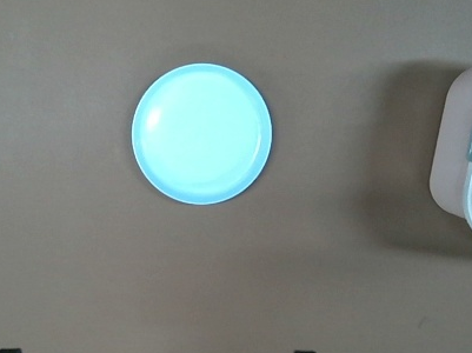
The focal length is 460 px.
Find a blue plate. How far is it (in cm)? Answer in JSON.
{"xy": [201, 133], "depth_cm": 61.9}
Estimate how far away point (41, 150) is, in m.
0.64
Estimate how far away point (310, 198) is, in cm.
63.2
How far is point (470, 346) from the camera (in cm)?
65.1
